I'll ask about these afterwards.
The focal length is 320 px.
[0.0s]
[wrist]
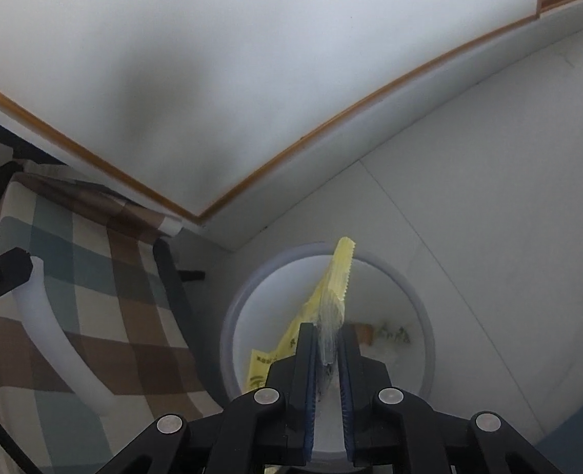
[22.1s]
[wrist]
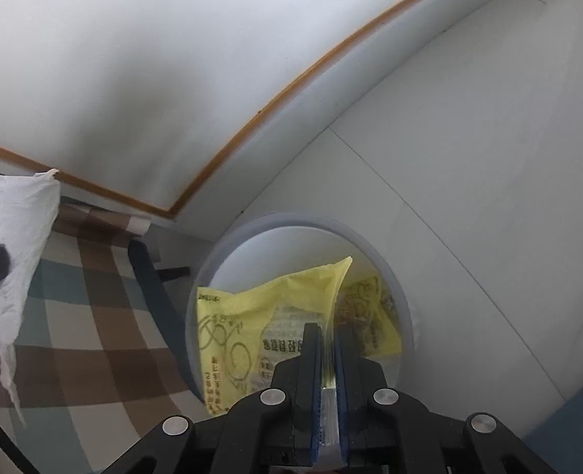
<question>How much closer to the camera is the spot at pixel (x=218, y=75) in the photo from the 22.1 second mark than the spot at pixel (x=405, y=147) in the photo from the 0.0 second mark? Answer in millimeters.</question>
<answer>186</answer>
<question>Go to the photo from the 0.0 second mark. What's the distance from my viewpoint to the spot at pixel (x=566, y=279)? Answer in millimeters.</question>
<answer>343</answer>
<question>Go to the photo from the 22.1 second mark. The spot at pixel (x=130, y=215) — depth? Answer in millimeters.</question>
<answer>421</answer>
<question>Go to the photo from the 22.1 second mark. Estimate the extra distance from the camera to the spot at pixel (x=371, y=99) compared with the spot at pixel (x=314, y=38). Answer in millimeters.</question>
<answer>132</answer>
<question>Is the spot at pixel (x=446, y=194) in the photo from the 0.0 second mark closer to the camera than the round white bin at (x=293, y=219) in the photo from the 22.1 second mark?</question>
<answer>no</answer>
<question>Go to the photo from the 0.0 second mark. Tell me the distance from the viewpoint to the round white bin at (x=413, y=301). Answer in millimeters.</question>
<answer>234</answer>
